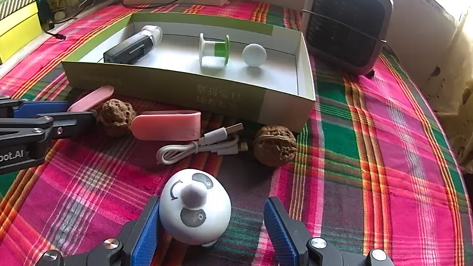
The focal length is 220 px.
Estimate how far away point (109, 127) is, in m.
0.140
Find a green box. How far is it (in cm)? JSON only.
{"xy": [179, 79], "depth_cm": 15.9}
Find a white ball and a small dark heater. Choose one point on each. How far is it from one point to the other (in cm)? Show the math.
White ball: pixel (253, 54), depth ≈ 21.0 cm
Small dark heater: pixel (348, 23), depth ≈ 19.6 cm
Offset across the image ≈ 13.5 cm
Depth offset = 21.0 - 19.6 = 1.4 cm
Total distance = √(offset across the image² + depth offset²) = √(13.5² + 1.4²) = 13.6 cm
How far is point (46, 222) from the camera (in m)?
0.109
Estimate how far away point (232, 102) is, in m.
0.161
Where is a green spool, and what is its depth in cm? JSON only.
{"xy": [214, 49], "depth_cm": 19.7}
